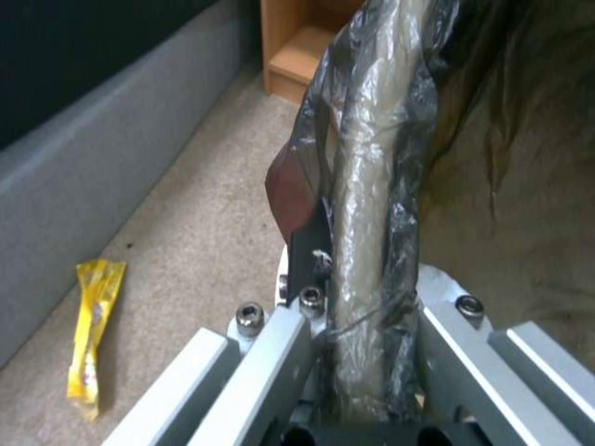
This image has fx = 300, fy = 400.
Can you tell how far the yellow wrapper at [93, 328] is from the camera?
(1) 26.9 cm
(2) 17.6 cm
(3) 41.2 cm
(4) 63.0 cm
(3) 41.2 cm
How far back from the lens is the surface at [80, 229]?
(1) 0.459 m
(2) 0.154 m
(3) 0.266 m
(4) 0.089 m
(1) 0.459 m
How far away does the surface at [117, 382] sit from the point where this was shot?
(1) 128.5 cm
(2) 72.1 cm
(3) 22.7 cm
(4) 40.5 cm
(4) 40.5 cm
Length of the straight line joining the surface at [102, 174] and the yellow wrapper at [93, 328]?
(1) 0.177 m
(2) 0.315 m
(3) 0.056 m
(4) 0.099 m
(1) 0.177 m
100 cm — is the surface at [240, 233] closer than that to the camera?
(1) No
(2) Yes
(2) Yes
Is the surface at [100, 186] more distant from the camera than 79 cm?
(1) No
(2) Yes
(1) No
